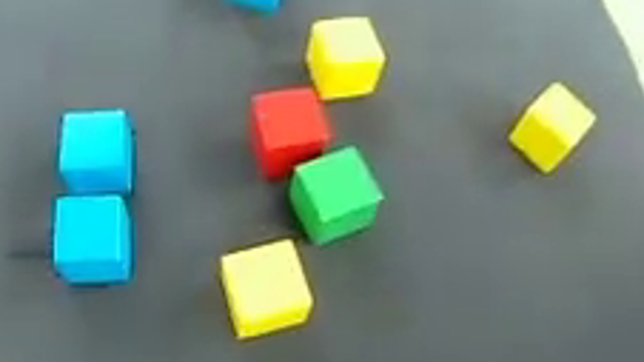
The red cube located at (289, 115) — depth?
0.284 m
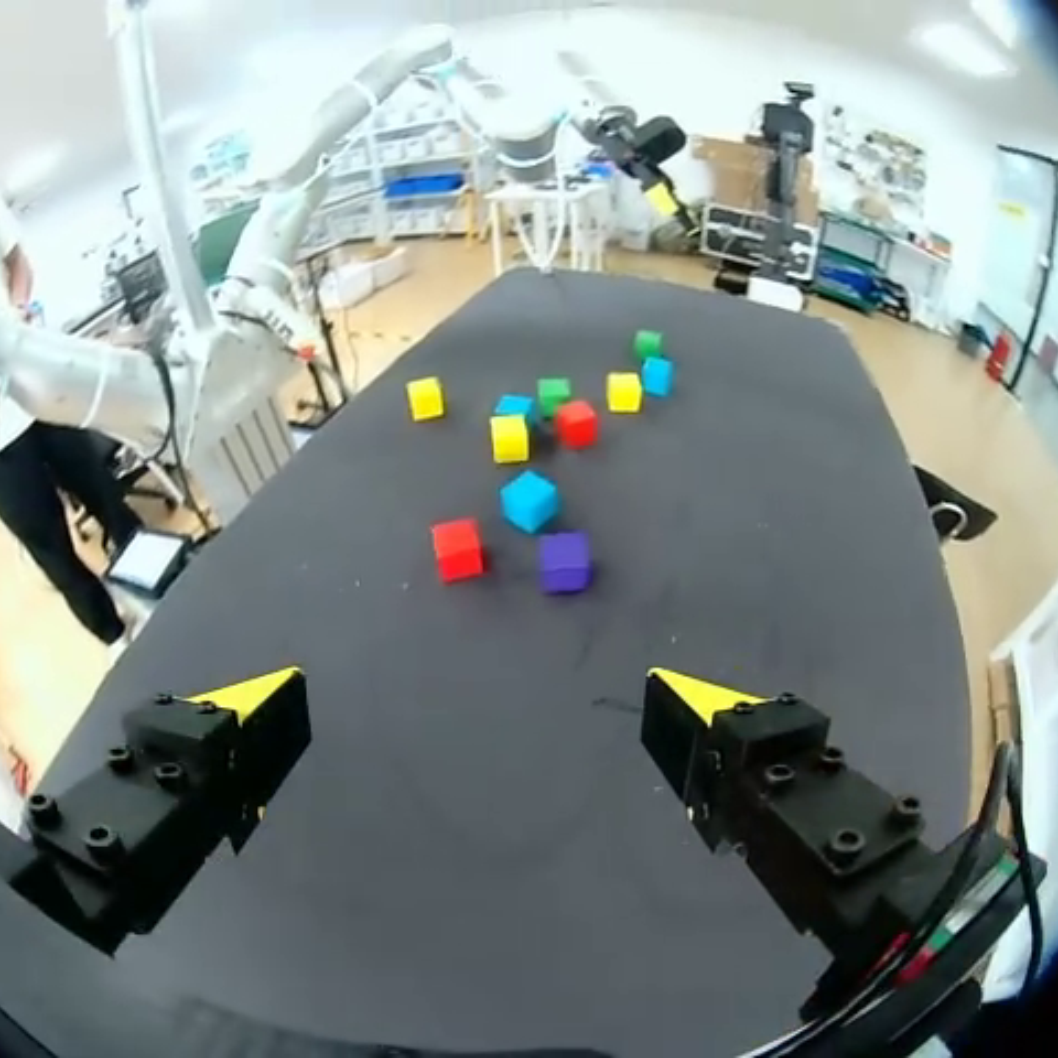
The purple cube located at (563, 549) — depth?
0.311 m
